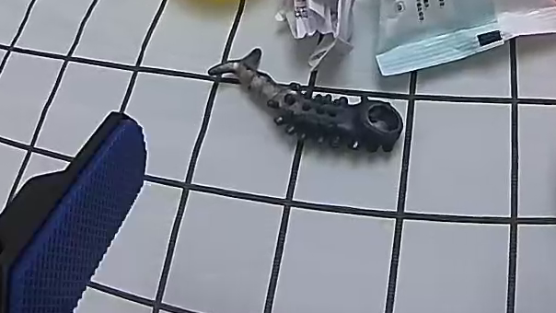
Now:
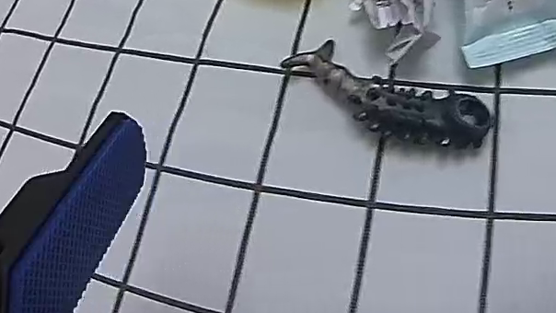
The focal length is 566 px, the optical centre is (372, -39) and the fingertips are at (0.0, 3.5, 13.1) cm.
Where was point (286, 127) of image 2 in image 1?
[214, 130]
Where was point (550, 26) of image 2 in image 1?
[462, 36]
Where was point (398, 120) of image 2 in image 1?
[311, 124]
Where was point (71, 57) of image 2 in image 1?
[25, 65]
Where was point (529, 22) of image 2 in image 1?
[441, 32]
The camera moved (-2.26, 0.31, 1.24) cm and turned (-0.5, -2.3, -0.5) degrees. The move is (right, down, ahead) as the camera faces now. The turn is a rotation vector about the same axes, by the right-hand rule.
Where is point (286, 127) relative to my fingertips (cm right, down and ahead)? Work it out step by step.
Same point in image 1: (214, 130)
Lens distortion: too large to triangulate
Estimated depth ≈ 19.6 cm
Right of the camera ≈ -3.1 cm
Down from the camera ≈ 6.0 cm
From the fingertips = (right, down, depth) - fingertips = (-3.1, 6.0, 19.6) - (0.0, 3.5, 13.1) = (-3.1, 2.5, 6.5) cm
Would closing now pinch that exact spot? no
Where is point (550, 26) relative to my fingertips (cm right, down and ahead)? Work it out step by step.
Same point in image 1: (462, 36)
Lens distortion: too large to triangulate
Estimated depth ≈ 20.0 cm
Right of the camera ≈ 6.5 cm
Down from the camera ≈ 2.4 cm
From the fingertips = (right, down, depth) - fingertips = (6.5, 2.4, 20.0) - (0.0, 3.5, 13.1) = (6.5, -1.1, 6.9) cm
Would closing now pinch that exact spot? no
